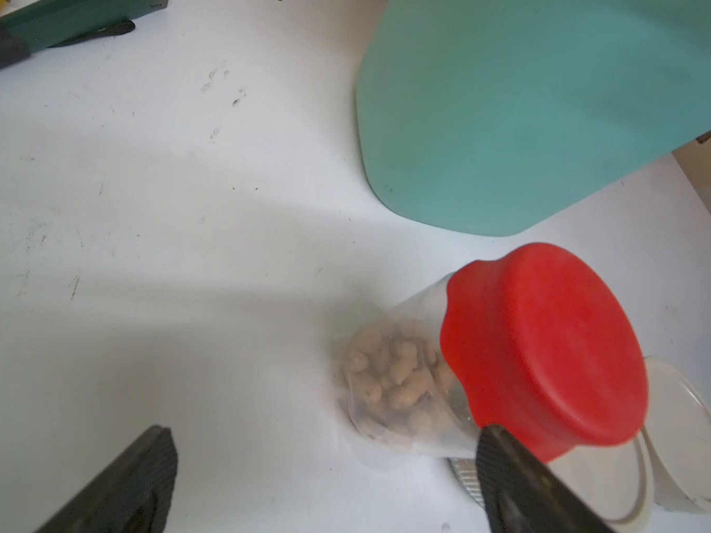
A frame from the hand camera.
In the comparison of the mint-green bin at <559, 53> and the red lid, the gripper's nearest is the red lid.
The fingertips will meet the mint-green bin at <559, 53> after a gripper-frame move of 10.6 cm to the right, 8.9 cm up and 11.7 cm forward.
